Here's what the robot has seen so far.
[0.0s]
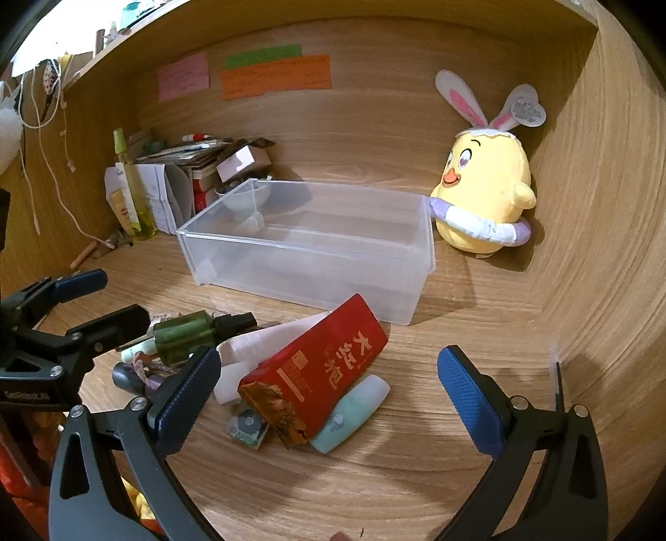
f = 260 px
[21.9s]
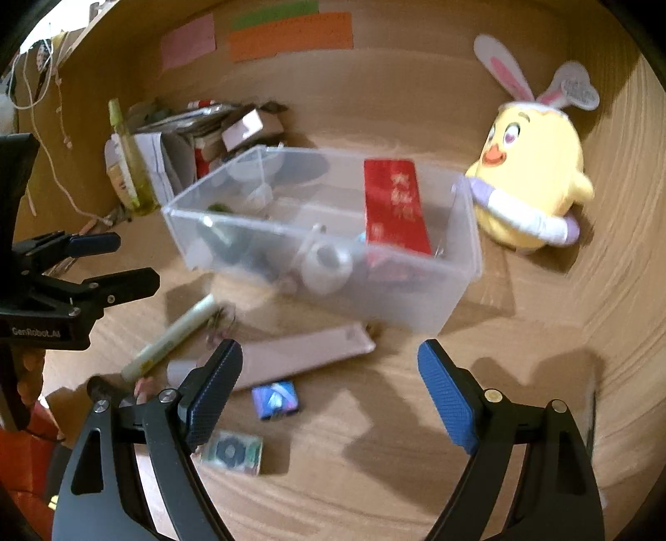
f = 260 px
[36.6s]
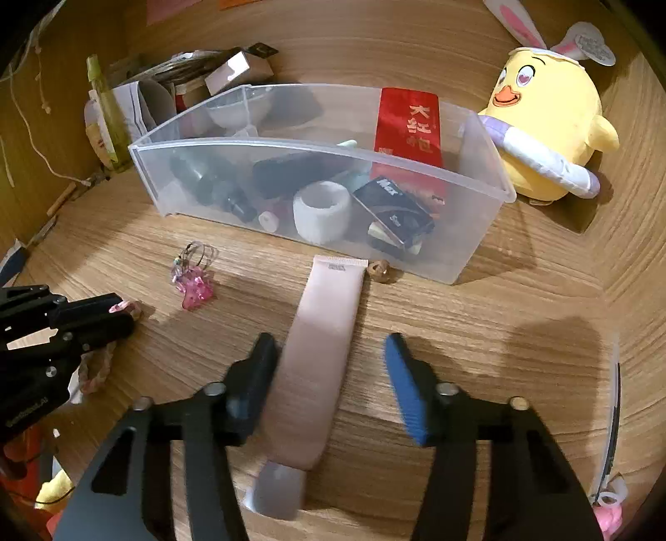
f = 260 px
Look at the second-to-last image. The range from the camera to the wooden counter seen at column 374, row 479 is 11.4 cm.
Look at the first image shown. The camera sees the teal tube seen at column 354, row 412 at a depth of 15.9 cm.
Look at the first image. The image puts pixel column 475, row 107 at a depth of 26.6 cm.
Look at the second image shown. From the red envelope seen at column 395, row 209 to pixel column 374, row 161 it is 5.9 cm.
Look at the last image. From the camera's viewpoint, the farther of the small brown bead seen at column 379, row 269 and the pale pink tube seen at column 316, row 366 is the small brown bead.
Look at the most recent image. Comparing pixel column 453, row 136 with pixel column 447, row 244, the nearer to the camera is pixel column 447, row 244.
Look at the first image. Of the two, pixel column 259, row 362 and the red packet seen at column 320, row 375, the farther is pixel column 259, row 362.
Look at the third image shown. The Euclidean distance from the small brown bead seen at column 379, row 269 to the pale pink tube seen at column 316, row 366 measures 6.9 cm.
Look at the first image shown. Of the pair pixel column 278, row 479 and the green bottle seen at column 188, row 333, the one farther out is the green bottle seen at column 188, row 333.
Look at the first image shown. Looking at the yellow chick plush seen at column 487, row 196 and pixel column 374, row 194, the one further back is pixel column 374, row 194.
